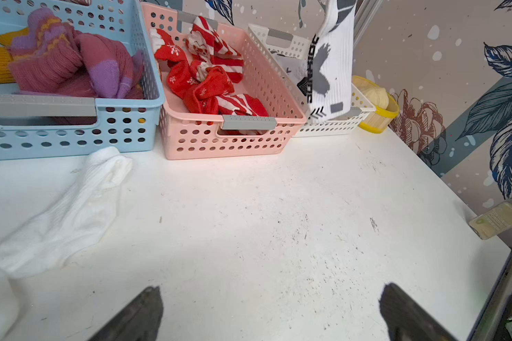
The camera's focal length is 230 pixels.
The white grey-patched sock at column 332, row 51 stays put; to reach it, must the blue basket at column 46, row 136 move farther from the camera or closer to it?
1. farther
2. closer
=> 1. farther
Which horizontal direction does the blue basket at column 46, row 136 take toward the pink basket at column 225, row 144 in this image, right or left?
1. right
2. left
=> 1. right
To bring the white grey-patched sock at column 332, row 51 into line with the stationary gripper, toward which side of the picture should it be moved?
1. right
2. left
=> 2. left
